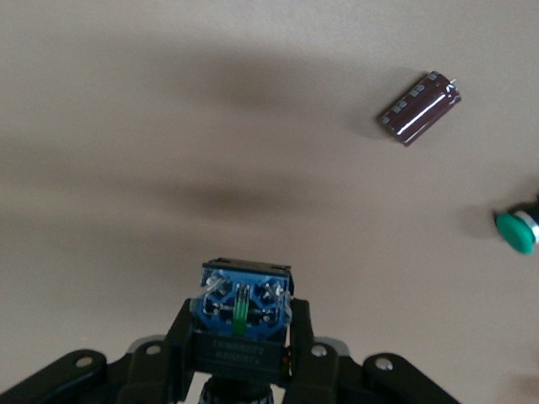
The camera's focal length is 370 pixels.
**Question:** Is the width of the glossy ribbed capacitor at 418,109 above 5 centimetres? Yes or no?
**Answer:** no

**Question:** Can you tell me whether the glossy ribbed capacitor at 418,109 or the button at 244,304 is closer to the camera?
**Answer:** button

